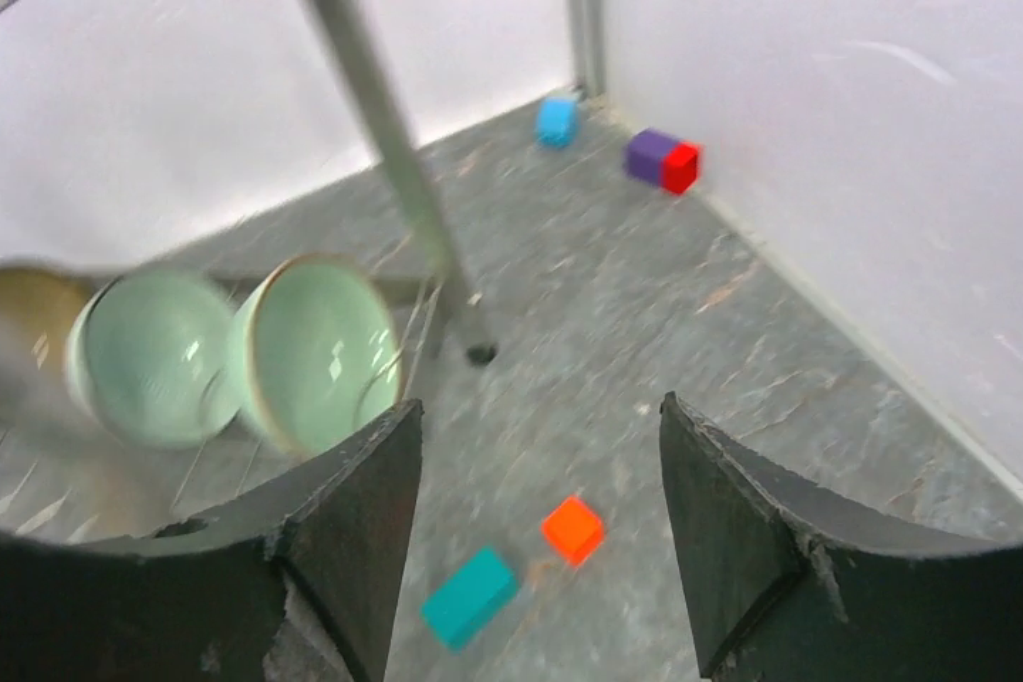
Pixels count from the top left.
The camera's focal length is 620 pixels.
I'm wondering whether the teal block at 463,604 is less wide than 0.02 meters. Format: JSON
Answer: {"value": false}
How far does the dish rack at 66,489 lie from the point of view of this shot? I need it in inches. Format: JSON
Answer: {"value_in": 17.0}
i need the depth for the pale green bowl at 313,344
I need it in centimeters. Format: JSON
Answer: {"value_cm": 36.2}
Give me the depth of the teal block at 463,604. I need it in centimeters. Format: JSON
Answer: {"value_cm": 32.9}
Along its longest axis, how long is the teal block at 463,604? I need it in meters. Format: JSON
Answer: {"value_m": 0.049}
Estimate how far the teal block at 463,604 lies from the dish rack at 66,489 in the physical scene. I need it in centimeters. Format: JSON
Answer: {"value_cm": 31.7}
